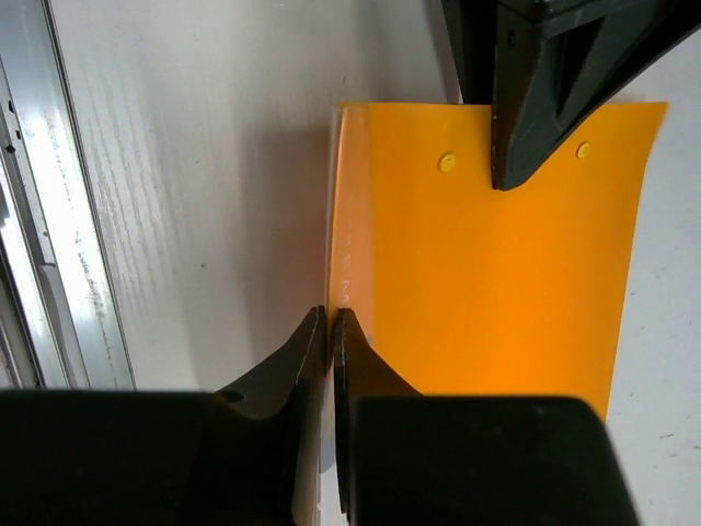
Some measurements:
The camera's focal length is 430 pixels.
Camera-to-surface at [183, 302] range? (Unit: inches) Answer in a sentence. The range from the camera to the surface at [183, 302] is 8.1 inches.
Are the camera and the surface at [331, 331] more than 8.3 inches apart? No.
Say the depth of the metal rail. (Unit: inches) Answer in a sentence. In this image, the depth of the metal rail is roughly 7.2 inches.
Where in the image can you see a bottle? There isn't a bottle in this view.
